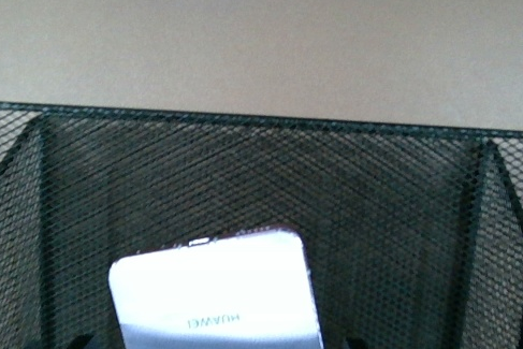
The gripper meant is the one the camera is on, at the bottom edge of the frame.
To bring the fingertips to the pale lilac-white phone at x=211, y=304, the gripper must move 0.00 metres to the left, 0.02 metres up and 0.01 metres back.
